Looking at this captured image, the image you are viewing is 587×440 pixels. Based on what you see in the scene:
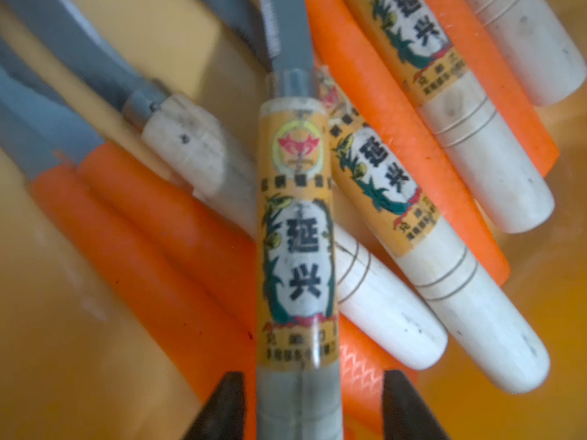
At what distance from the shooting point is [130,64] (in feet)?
0.366

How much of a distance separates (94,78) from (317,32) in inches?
3.08

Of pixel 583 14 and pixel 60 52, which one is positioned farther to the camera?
pixel 583 14

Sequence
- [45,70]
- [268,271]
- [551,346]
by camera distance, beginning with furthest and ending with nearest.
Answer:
1. [551,346]
2. [45,70]
3. [268,271]

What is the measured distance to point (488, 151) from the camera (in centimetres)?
12.2

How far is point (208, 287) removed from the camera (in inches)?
4.68

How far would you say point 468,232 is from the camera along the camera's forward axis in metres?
0.133

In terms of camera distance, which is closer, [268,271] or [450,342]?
[268,271]

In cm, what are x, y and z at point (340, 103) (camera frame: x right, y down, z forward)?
(1.7, -3.9, 11.0)

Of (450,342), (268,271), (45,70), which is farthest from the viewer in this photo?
(450,342)

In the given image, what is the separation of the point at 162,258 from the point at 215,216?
0.022 metres

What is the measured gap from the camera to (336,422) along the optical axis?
0.282 ft

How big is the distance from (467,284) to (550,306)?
6.0 cm

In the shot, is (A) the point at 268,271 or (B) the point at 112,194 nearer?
(A) the point at 268,271

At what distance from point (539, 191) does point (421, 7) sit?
0.085 m

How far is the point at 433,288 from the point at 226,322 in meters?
0.077

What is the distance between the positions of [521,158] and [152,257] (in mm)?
146

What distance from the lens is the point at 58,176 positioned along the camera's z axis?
0.353ft

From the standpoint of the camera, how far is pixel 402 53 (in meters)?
0.116

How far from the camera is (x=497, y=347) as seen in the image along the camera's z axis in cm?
11.7

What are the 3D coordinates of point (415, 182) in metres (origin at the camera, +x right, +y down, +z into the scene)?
(0.045, -0.013, 0.115)

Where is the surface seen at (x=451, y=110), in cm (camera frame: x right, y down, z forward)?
(6.2, -4.0, 12.0)

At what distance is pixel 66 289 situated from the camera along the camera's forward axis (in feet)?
0.391
